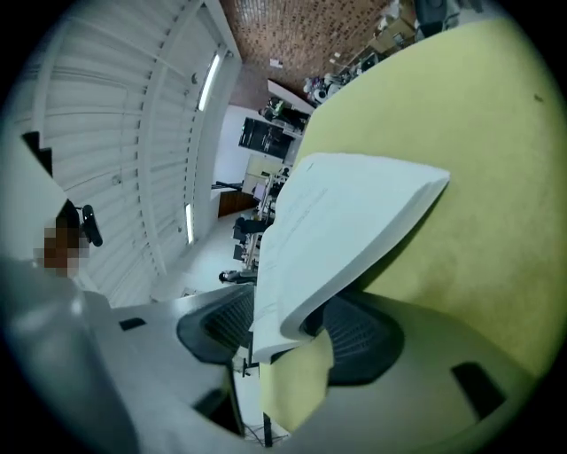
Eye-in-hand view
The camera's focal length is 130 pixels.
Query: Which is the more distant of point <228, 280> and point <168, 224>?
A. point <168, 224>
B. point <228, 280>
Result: A. point <168, 224>
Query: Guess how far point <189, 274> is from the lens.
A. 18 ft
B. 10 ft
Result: B. 10 ft
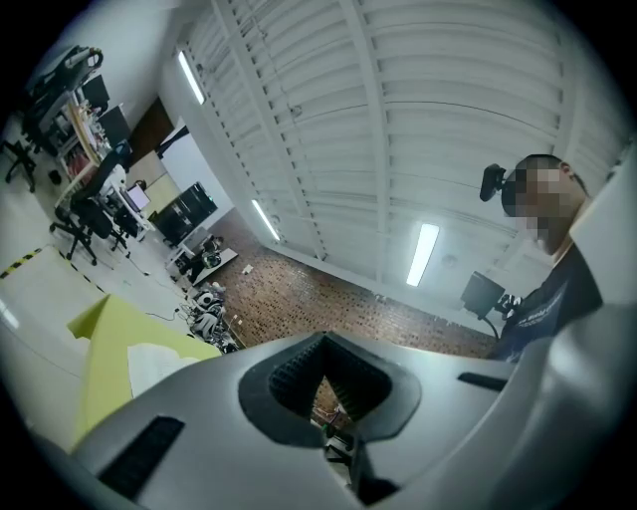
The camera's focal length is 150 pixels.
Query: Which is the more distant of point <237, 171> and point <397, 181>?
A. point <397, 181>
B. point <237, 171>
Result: B. point <237, 171>
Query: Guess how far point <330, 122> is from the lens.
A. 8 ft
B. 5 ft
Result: B. 5 ft
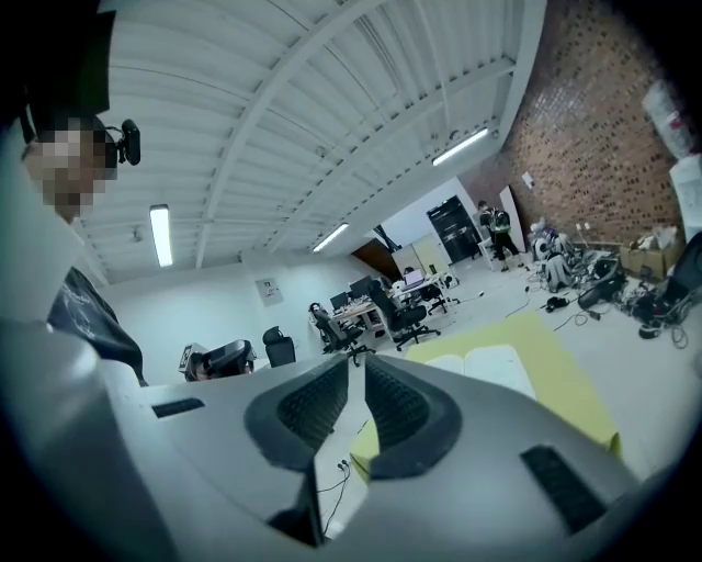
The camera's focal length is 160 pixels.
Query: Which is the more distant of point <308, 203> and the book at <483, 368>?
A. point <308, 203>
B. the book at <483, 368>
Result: A. point <308, 203>
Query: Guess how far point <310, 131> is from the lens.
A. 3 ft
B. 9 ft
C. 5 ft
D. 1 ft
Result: C. 5 ft
